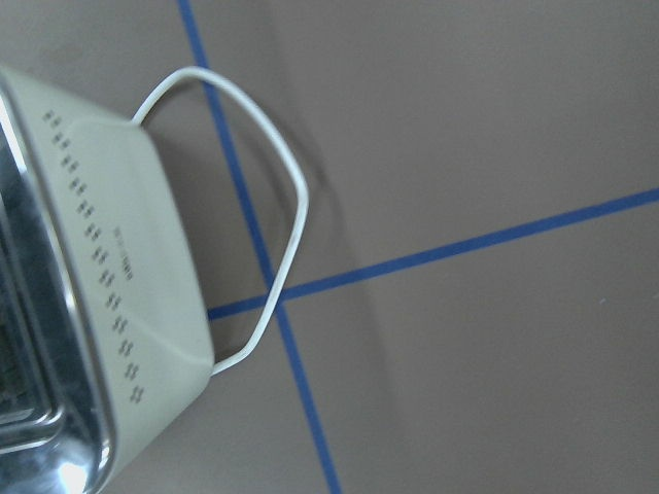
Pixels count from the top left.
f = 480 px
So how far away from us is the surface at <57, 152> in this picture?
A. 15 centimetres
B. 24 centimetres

B

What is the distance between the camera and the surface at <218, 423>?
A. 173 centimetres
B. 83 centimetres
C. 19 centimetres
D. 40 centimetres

D

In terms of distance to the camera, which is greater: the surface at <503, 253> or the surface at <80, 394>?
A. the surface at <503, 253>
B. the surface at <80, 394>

A

